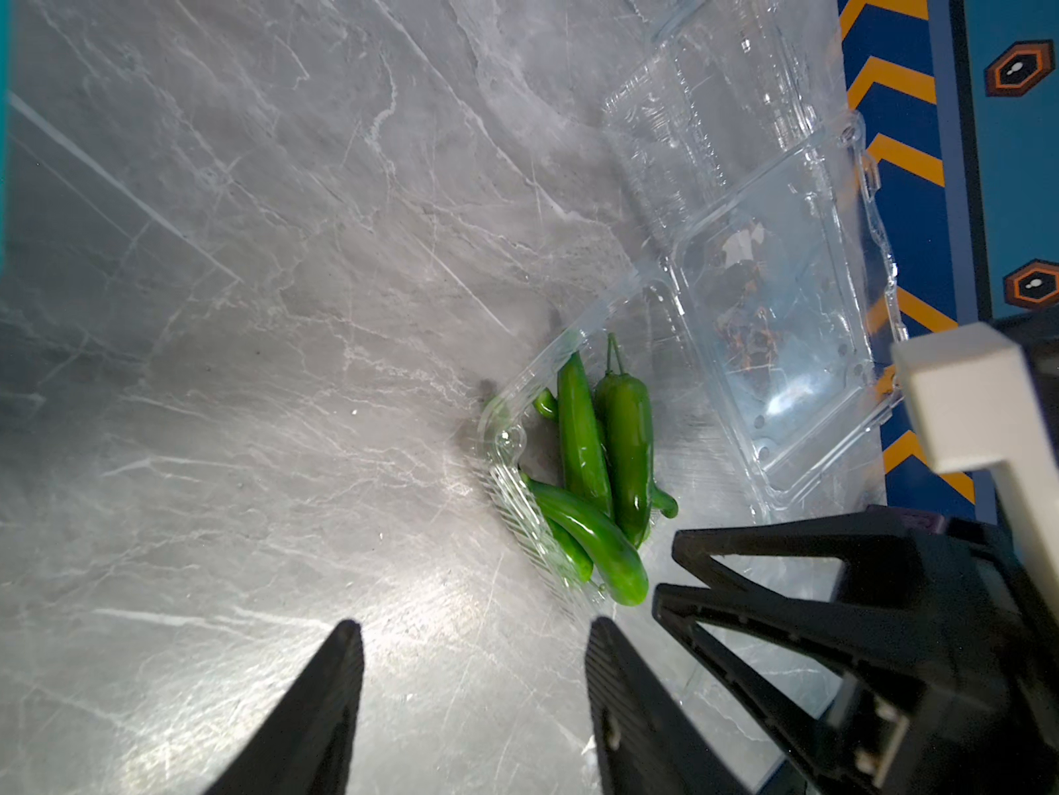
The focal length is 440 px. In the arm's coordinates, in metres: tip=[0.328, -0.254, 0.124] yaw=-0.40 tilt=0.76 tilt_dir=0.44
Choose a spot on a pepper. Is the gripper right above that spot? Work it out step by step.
Pepper: at (613, 556)
Going straight down, the gripper lands at: (344, 537)
Gap right in the picture: about 0.116 m
Gap up in the picture: about -0.015 m
Picture right, in the arm's axes = (cos(yaw), sin(yaw)) = (cos(-0.40), sin(-0.40)) = (0.921, -0.389)
Picture up, in the arm's axes = (-sin(yaw), cos(yaw)) = (0.389, 0.921)
Move = gap right * picture right + gap up * picture up = 0.116 * (0.921, -0.389) + (-0.015) * (0.389, 0.921) = (0.101, -0.059) m
Target = tip + move = (0.328, -0.254) + (0.101, -0.059) = (0.429, -0.313) m
Distance to move = sqrt(0.101^2 + (-0.059)^2) = 0.117 m
Lined up (within 0.02 m)? 0.117 >= 0.02, so no
